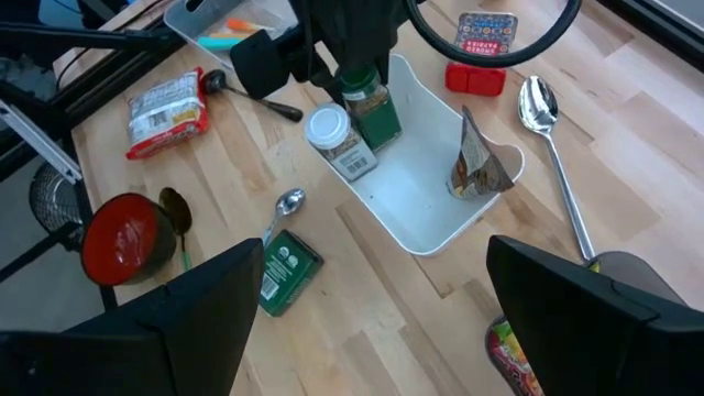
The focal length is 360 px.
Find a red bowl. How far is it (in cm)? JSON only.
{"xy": [127, 235], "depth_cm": 46.2}
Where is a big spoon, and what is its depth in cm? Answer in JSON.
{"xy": [545, 110], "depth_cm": 38.8}
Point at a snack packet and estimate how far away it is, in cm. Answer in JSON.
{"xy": [166, 105], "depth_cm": 52.0}
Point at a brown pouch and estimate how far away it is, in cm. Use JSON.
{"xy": [479, 165], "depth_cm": 31.3}
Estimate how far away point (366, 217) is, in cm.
42.1
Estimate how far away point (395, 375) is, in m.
0.361
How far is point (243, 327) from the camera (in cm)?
9.0
